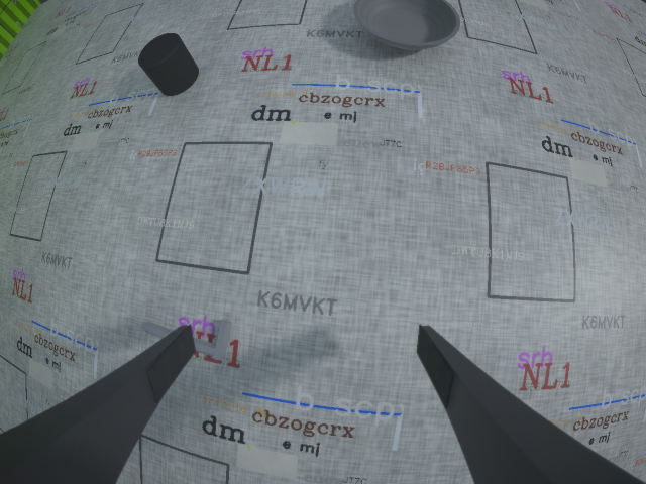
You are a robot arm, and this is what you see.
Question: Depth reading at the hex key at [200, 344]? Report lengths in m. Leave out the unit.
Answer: 0.172

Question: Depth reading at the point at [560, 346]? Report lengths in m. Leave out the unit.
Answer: 0.157

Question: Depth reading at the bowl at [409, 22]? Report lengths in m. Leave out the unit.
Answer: 0.216

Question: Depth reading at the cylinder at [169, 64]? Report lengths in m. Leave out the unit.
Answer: 0.191

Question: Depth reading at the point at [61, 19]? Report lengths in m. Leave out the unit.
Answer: 0.306

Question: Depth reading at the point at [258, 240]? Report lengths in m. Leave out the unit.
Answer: 0.190

